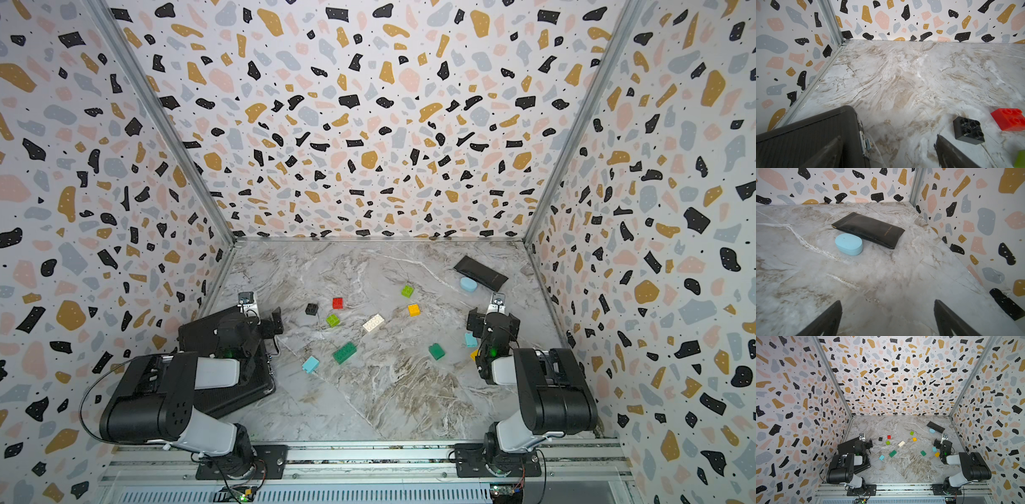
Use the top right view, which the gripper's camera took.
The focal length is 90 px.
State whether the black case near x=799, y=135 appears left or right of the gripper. left
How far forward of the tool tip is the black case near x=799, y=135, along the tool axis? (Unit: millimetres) 13 millimetres
